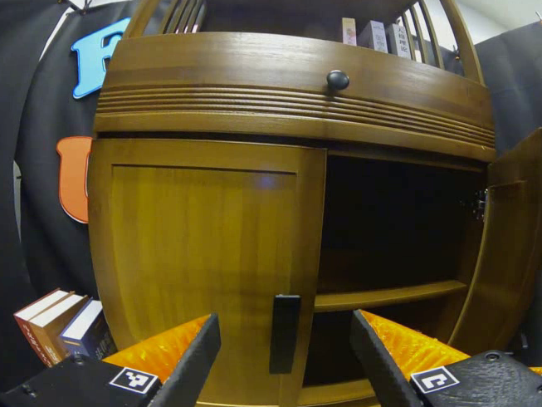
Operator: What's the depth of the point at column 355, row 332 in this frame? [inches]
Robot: about 5.1in
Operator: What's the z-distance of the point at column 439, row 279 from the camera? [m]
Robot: about 0.355m
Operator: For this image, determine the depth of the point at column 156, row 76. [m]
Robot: about 0.231m
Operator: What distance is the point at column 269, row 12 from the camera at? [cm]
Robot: about 56.1cm
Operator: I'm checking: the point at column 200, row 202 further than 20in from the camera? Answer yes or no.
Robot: no
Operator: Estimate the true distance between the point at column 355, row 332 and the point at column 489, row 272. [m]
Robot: about 0.292m
